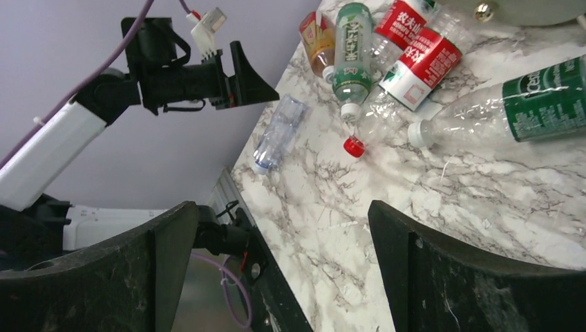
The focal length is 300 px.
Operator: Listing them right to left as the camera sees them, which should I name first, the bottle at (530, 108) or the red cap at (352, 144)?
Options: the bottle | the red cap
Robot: the bottle
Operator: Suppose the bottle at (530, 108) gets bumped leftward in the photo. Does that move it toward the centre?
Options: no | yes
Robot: yes
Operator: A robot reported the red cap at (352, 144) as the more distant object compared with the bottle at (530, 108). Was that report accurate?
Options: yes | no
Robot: yes
